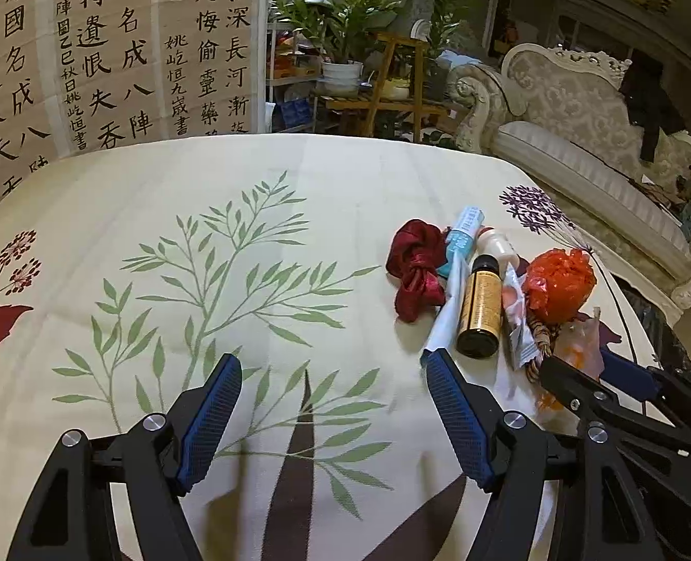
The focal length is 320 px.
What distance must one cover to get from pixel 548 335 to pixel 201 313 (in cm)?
20.5

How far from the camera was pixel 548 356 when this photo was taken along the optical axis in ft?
0.452

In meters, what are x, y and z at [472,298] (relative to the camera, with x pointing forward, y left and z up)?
(0.171, -0.073, -0.011)

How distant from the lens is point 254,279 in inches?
7.42

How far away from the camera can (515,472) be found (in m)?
0.056

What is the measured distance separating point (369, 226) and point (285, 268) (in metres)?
0.078

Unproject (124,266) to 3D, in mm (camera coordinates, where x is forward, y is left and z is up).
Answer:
(181, 155, 10)

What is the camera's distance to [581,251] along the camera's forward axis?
177mm

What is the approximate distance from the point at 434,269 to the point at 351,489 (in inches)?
5.14

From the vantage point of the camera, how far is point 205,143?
0.336 m

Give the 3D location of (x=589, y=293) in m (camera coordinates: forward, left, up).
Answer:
(0.151, -0.150, -0.008)

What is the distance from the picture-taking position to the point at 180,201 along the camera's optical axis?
0.242 metres

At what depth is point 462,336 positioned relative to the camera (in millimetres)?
160

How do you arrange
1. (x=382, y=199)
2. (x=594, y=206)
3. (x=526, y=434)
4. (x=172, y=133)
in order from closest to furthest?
(x=526, y=434) < (x=382, y=199) < (x=172, y=133) < (x=594, y=206)

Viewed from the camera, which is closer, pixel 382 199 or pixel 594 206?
pixel 382 199

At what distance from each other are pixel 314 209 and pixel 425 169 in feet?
0.513

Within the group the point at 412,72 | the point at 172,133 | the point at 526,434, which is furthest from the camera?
the point at 412,72

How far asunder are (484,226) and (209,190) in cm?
24.8

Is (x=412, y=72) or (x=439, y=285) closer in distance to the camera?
(x=439, y=285)

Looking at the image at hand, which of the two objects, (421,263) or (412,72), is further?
(412,72)

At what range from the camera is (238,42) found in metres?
0.692

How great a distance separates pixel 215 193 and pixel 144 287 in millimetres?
118

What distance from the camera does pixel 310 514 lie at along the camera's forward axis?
10.2 centimetres
